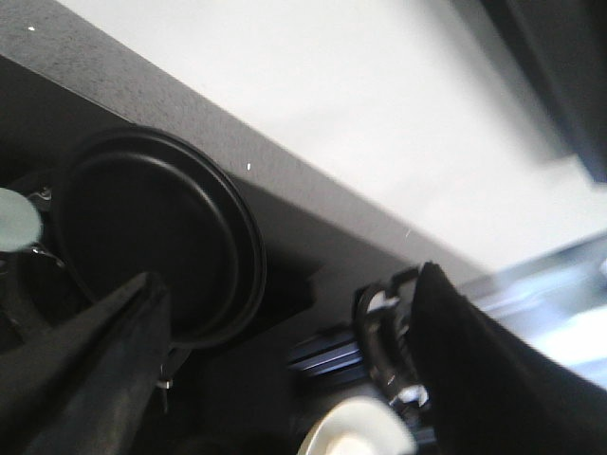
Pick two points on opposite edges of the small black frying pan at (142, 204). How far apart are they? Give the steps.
Physical span: about 16.2 cm
Edge pixels: (56, 175), (262, 290)
Span in pixels = sqrt((262 - 56)^2 + (290 - 175)^2) = 236 px
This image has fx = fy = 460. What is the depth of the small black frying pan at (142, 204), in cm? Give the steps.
Depth = focal length * physical span / span in pixels = 460 * 16.2 / 236 = 31.6 cm
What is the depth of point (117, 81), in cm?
47.8
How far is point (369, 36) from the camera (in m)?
0.53
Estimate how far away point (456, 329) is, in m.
0.09
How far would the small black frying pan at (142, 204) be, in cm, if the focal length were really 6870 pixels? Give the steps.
Depth = focal length * physical span / span in pixels = 6870 * 16.2 / 236 = 471.6 cm
